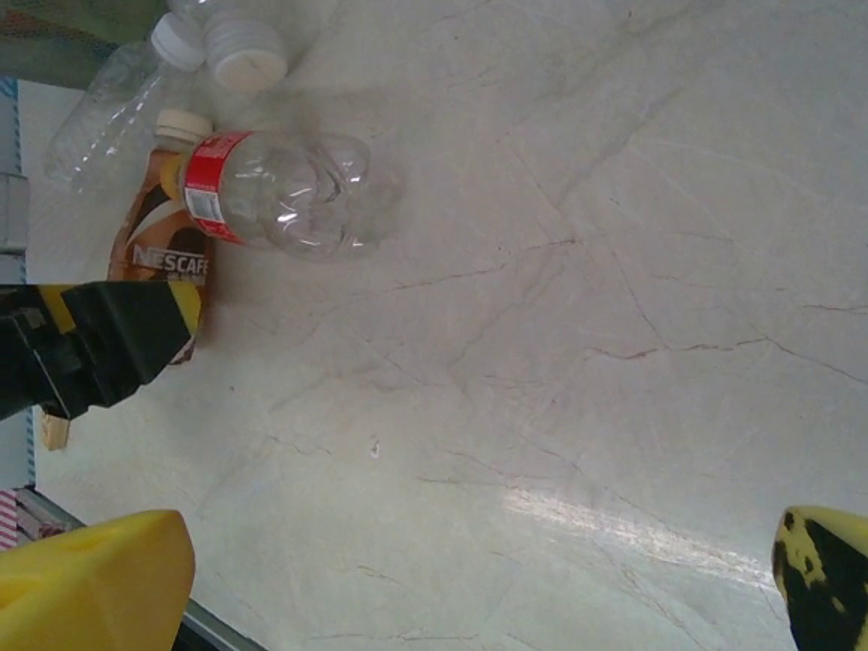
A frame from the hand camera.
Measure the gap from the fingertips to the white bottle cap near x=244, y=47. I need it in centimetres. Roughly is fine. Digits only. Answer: 30
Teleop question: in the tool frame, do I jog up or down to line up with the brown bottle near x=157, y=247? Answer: down
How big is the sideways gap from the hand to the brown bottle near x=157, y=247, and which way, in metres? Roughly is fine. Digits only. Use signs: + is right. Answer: -0.20
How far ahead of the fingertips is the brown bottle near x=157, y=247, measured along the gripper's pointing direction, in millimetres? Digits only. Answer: 274
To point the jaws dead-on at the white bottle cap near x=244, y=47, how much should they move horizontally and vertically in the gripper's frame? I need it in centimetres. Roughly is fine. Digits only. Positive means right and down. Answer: [-12, -6]
